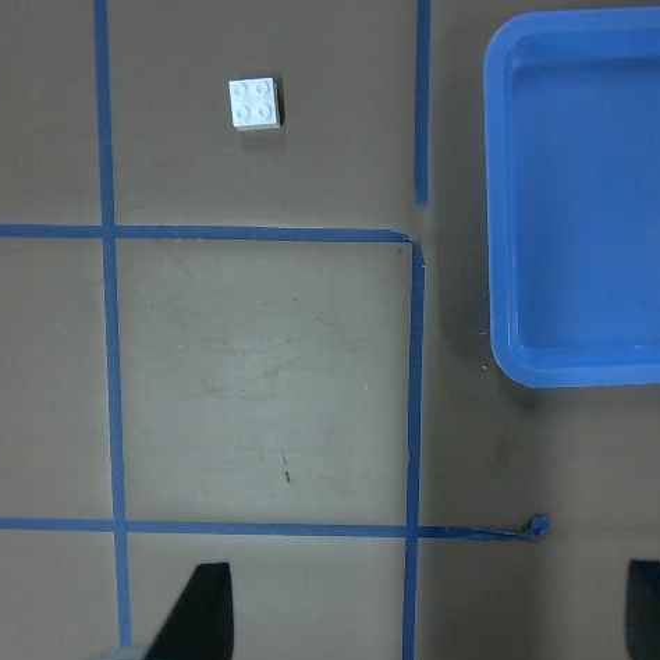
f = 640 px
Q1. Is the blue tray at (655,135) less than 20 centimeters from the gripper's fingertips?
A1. no

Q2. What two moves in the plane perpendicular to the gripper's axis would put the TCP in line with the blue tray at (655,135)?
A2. right by 18.7 centimeters and up by 17.1 centimeters

